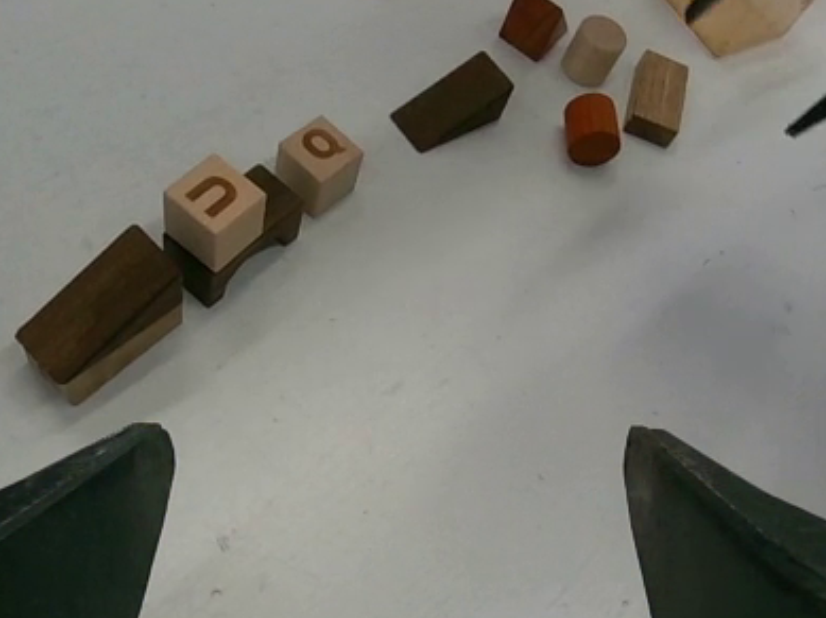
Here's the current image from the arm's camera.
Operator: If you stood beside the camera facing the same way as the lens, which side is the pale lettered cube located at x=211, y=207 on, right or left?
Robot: Left
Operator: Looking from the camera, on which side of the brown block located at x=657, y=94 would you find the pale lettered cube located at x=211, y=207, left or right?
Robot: Left
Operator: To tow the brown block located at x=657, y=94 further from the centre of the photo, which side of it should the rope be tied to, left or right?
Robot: Right
